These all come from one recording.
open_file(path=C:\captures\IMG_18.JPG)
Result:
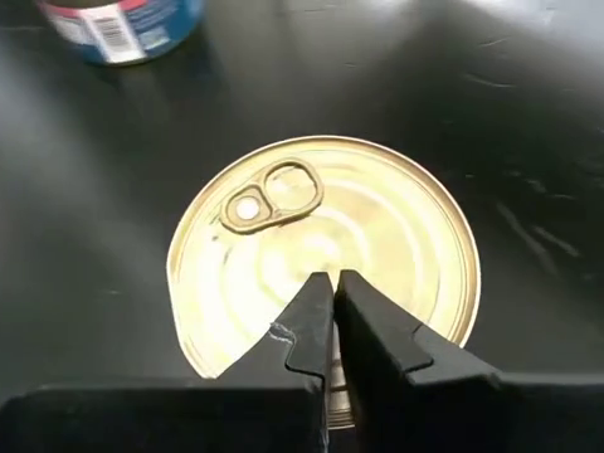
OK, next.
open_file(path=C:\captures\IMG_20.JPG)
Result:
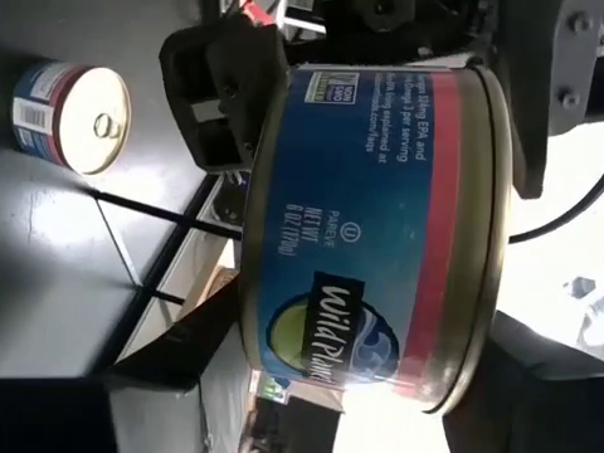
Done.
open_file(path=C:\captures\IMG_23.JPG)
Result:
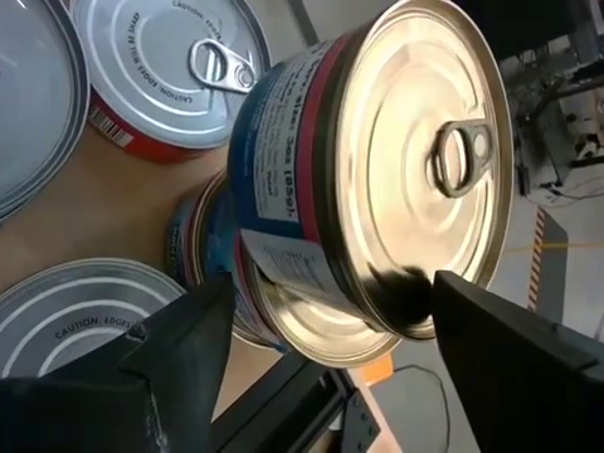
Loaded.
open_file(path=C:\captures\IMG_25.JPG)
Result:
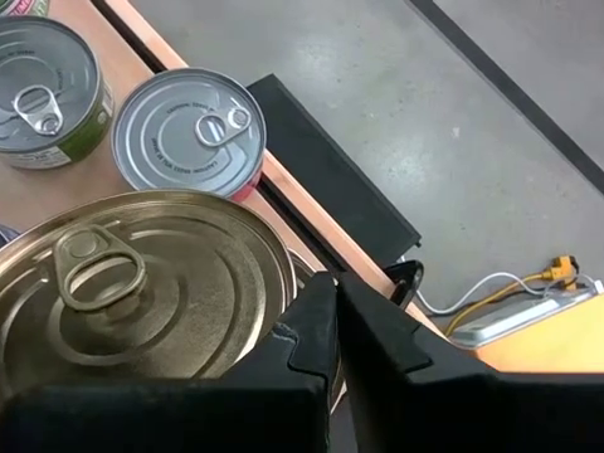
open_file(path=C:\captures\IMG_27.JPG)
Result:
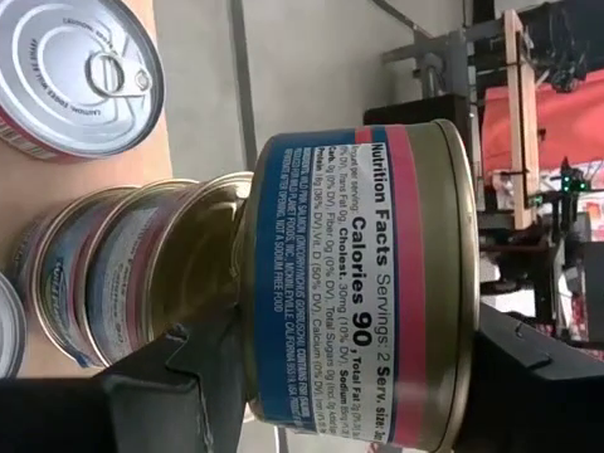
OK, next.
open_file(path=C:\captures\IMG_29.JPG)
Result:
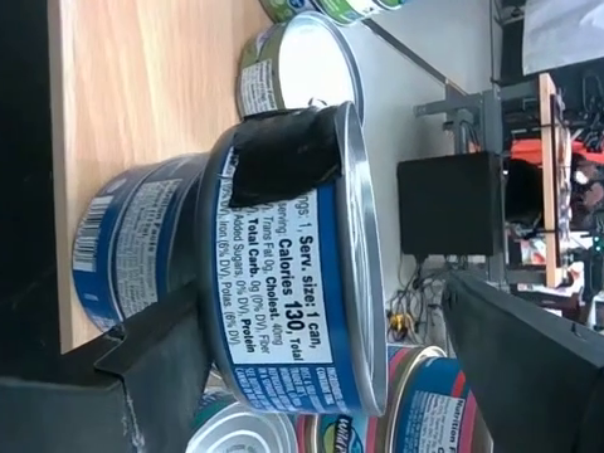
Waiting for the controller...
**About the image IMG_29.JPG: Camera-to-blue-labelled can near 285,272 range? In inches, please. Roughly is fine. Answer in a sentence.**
It's 3 in away.

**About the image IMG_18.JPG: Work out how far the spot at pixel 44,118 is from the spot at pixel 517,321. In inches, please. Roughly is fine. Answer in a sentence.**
It comes to 9 in.

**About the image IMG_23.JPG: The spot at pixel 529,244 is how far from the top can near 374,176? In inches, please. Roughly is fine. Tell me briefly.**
Just about 108 in.

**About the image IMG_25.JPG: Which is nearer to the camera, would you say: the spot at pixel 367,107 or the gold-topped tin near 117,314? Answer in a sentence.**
The gold-topped tin near 117,314 is closer.

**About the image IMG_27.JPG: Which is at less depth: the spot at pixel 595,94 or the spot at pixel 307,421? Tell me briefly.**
Should be the spot at pixel 307,421.

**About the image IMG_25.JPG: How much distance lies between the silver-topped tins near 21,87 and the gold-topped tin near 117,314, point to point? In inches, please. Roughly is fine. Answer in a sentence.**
My estimate is 7 in.

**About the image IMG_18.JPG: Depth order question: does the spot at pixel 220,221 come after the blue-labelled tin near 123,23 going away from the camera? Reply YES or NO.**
NO

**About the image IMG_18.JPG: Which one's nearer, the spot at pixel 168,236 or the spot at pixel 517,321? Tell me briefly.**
the spot at pixel 517,321

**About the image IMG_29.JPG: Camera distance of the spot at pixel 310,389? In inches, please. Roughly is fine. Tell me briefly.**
Around 4 in.

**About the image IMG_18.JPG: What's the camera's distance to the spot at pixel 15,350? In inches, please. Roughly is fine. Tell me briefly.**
6 in, roughly.

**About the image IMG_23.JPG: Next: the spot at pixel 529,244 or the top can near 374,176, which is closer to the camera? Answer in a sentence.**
The top can near 374,176 is nearer the lens.

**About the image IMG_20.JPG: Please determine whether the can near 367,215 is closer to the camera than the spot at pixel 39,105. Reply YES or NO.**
YES

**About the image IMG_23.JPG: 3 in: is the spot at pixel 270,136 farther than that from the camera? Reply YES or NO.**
YES

